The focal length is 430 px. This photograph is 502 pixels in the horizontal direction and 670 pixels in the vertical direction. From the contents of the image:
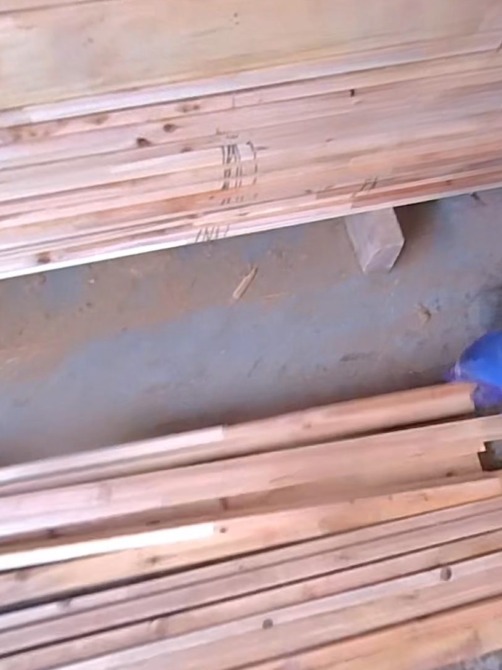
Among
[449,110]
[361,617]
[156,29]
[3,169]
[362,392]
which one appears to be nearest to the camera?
[156,29]

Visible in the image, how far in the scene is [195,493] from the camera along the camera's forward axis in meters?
0.61

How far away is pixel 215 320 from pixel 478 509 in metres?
0.49

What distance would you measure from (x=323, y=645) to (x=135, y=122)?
67.2cm

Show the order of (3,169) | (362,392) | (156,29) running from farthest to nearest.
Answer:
(362,392) → (3,169) → (156,29)

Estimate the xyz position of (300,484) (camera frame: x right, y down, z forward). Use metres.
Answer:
(0.073, 0.214, 0.632)

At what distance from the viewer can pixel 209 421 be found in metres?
0.69

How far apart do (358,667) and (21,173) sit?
2.378ft

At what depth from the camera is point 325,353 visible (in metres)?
0.73

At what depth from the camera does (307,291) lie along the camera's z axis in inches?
30.16

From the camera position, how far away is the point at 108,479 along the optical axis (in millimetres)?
617

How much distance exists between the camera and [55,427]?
27.28 inches

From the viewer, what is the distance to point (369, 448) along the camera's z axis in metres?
0.62

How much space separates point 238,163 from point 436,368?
461mm

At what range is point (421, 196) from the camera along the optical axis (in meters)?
0.69

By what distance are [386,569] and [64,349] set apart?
0.60 meters

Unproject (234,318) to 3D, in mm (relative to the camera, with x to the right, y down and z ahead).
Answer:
(-28, -31, 750)

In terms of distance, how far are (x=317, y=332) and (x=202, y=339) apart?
7.80 inches

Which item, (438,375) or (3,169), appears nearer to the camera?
(3,169)

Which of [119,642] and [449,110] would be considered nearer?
[449,110]

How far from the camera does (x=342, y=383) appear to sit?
2.323ft

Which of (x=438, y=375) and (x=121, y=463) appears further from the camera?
(x=438, y=375)

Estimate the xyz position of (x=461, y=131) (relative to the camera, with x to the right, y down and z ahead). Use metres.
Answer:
(0.276, -0.267, 0.544)
